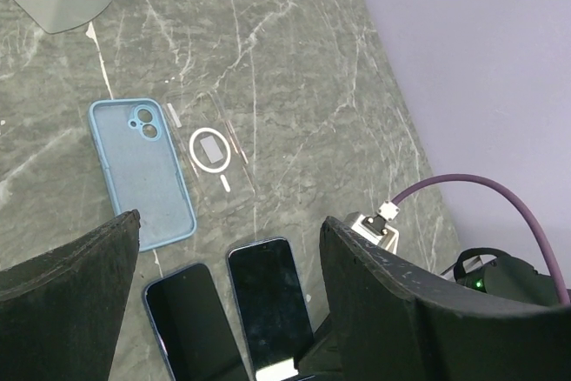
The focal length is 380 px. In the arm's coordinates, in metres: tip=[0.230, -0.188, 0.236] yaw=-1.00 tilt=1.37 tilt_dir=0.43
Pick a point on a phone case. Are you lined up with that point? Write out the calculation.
Phone case: pixel (144, 181)
Where the gripper would land, going straight down: (82, 288)
Offset right in the image ≈ 0.038 m
Offset up in the image ≈ 0.106 m
Image right, in the arm's axes = (cos(yaw), sin(yaw)) = (cos(-1.00), sin(-1.00)) = (0.540, -0.841)
Image up, in the arm's axes = (-sin(yaw), cos(yaw)) = (0.841, 0.540)
Move = offset right · image right + offset up · image up = 0.038 · (0.540, -0.841) + 0.106 · (0.841, 0.540) = (0.110, 0.025) m
New position = tip + move = (0.230, -0.188) + (0.110, 0.025) = (0.340, -0.163) m
Length of the move = √(0.110² + 0.025²) = 0.113 m
Lined up (within 0.02 m)? 0.113 ≥ 0.02, so no
